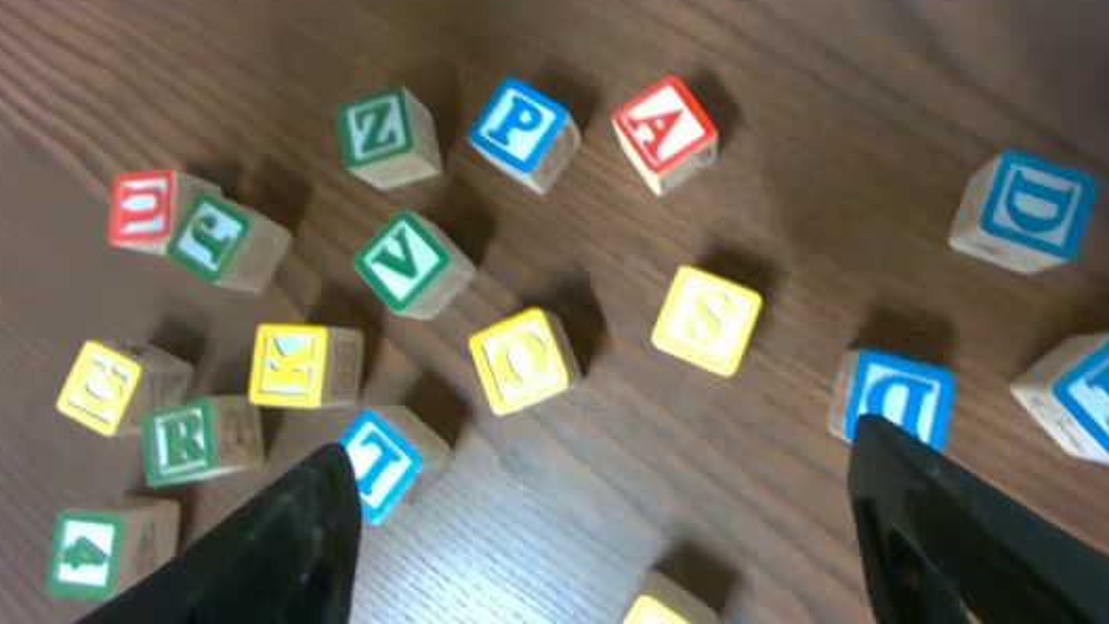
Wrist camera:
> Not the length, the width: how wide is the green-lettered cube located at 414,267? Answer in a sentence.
The green-lettered cube located at 414,267 measures 39 millimetres across.
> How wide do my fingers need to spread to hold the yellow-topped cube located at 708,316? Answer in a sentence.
Edge to edge, the yellow-topped cube located at 708,316 spans 31 millimetres.
